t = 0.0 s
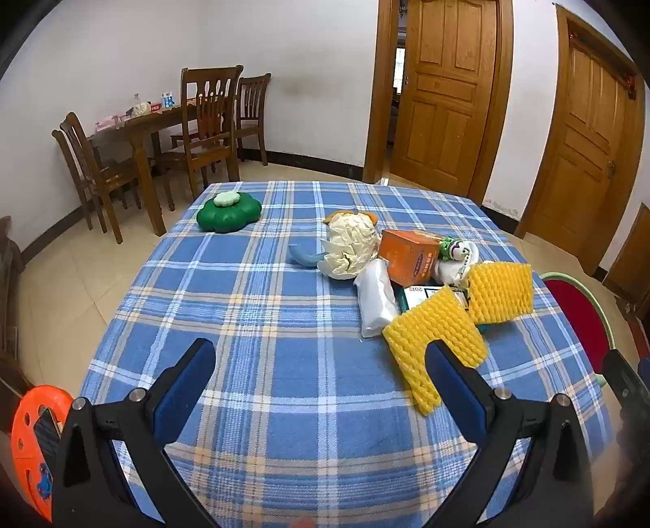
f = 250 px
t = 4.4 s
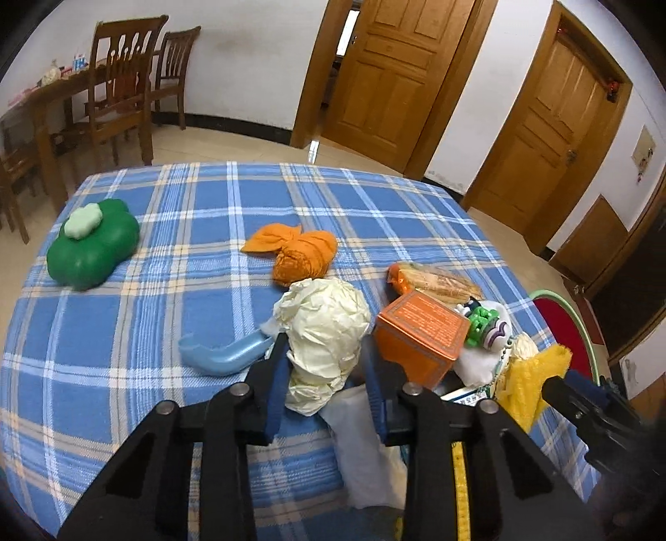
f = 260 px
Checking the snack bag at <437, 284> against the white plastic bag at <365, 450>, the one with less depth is the white plastic bag.
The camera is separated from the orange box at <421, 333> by 11.3 centimeters.
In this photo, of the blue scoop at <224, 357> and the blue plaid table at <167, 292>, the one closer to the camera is the blue scoop.
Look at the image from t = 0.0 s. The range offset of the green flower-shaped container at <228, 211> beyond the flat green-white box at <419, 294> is 9.5 centimeters.
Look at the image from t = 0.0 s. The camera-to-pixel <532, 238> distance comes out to 152.0 centimeters.
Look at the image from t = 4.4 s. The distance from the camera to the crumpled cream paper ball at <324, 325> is 10.6 centimeters.
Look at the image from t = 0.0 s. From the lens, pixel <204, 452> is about 12.2 centimeters away.
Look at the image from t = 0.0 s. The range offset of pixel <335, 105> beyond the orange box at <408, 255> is 146.5 centimeters.
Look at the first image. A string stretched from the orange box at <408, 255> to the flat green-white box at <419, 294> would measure 3.8 centimeters.
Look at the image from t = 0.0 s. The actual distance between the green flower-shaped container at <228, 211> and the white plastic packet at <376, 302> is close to 23.1 centimeters.
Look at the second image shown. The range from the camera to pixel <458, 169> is 152.9 centimeters.
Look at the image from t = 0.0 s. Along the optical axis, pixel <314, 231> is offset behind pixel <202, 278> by 7.7 centimeters.
